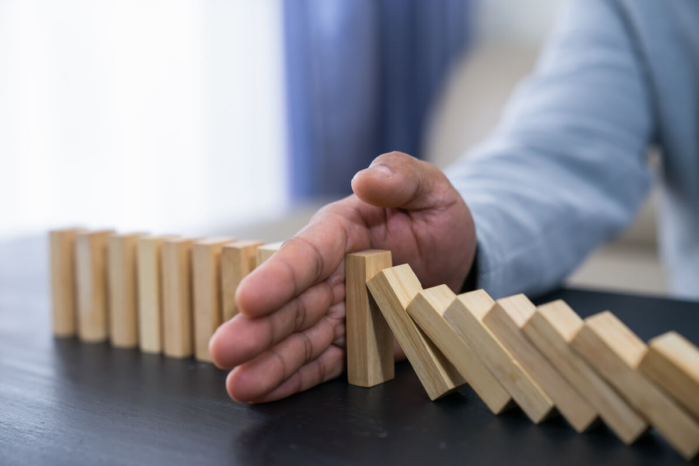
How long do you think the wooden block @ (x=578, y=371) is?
7.4 cm

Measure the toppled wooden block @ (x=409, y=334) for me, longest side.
7.1 cm

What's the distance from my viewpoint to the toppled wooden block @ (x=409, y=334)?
47.7 cm

